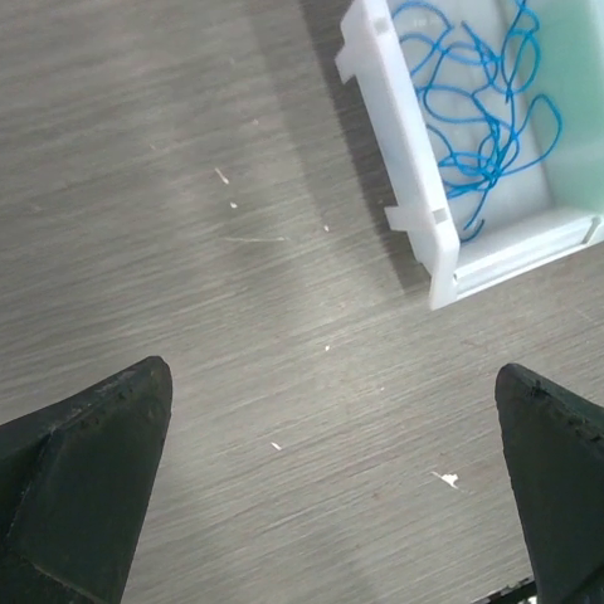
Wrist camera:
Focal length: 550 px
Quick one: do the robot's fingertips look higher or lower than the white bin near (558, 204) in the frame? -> The robot's fingertips are lower in the frame.
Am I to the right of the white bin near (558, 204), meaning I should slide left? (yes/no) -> No
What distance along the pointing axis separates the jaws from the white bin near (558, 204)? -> Estimated 183 millimetres.
